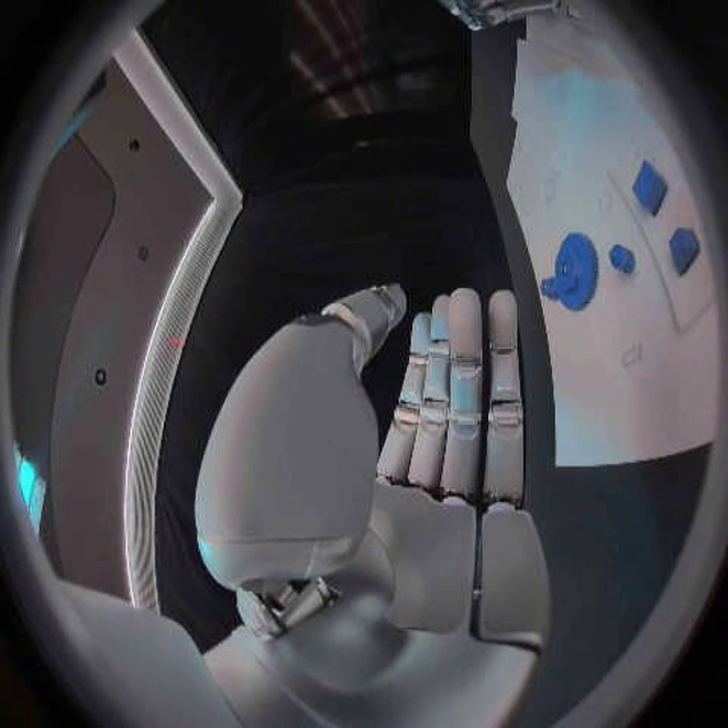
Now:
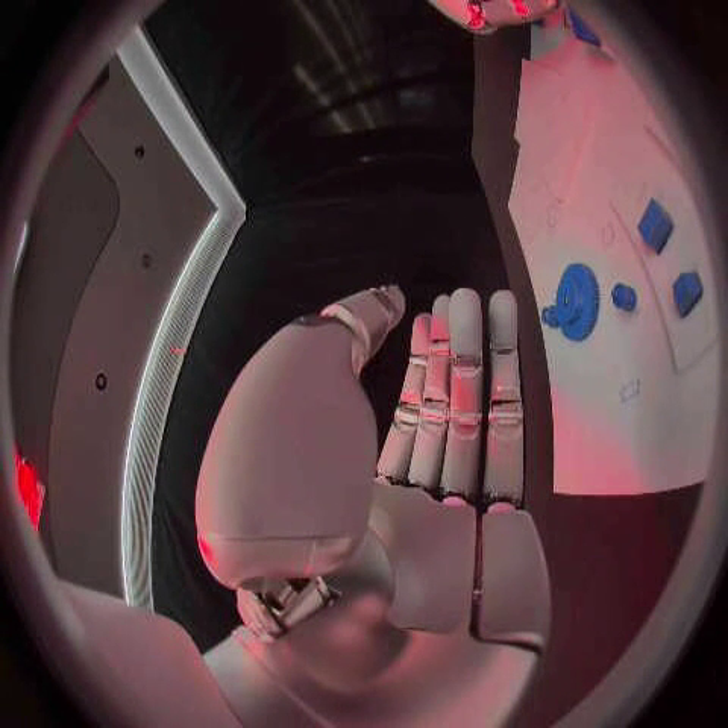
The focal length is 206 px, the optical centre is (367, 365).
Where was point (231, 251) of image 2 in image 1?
[228, 238]
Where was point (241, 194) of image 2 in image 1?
[237, 182]
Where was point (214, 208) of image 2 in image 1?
[211, 197]
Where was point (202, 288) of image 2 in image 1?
[200, 278]
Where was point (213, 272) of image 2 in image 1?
[210, 261]
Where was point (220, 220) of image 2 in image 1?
[217, 209]
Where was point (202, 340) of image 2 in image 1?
[201, 330]
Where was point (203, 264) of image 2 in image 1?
[201, 254]
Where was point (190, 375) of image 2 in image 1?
[189, 365]
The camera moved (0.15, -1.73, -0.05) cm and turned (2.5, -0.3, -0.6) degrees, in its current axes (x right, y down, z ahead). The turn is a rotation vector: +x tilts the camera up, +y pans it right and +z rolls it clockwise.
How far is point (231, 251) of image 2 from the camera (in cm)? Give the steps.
Same point in image 1: (228, 238)
Lens distortion: too large to triangulate
Depth ≈ 137.4 cm
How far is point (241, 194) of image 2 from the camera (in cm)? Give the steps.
Same point in image 1: (237, 182)
Lens distortion: too large to triangulate
Depth ≈ 139.3 cm
